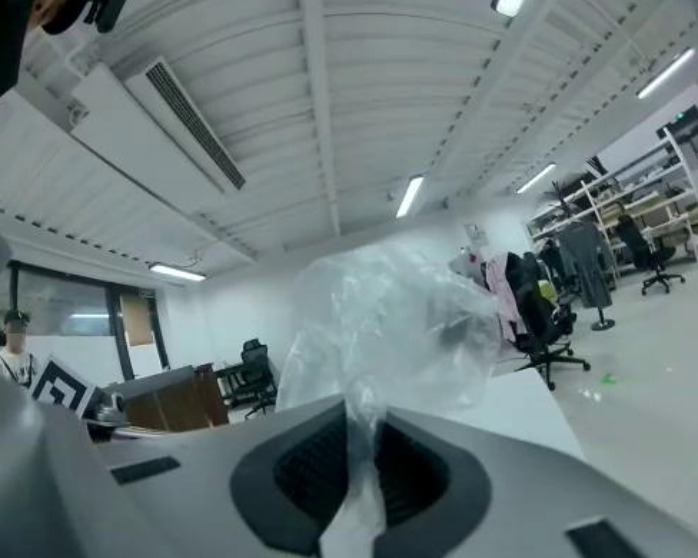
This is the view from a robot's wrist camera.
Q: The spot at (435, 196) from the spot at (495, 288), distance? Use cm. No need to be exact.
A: Roughly 335 cm
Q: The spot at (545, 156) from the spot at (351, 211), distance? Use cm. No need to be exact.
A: Roughly 410 cm
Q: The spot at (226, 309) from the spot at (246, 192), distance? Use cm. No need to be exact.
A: Roughly 270 cm
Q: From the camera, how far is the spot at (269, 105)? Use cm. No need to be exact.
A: Roughly 147 cm
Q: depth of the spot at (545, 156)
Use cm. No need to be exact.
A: Roughly 296 cm
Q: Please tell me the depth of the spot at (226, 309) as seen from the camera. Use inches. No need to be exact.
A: Roughly 163 in
